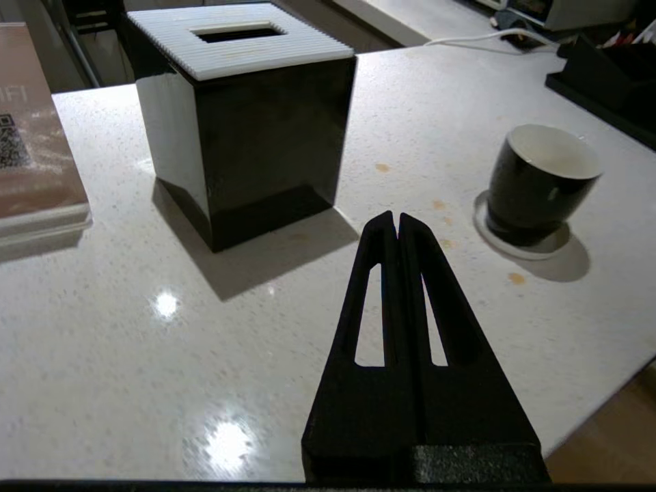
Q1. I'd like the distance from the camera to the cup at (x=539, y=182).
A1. Around 38.7 centimetres.

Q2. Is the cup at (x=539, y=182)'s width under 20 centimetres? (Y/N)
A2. Y

